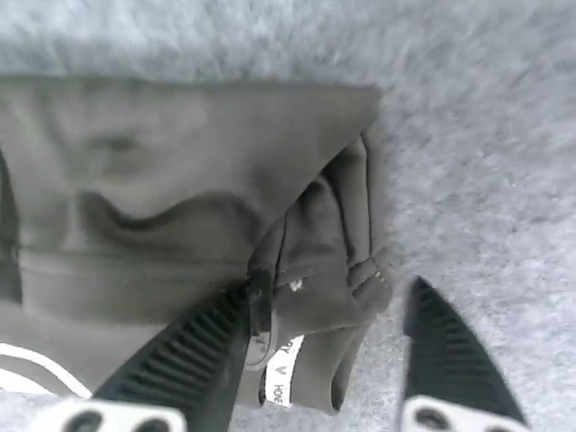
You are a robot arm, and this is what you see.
is the spot at [539, 340] behind the spot at [445, 411] depth-wise
True or false?
true
Identify the one closer to the camera: the spot at [323, 63] or the spot at [501, 249].
the spot at [323, 63]
What's the camera's distance to the spot at [448, 319]? Round it.
10 centimetres
How far does the spot at [20, 30] lie from the point of view of this shot? Round it.
12 centimetres
Tell me how far into the scene the spot at [535, 218] sits, measured from the camera. Round it.
13 centimetres
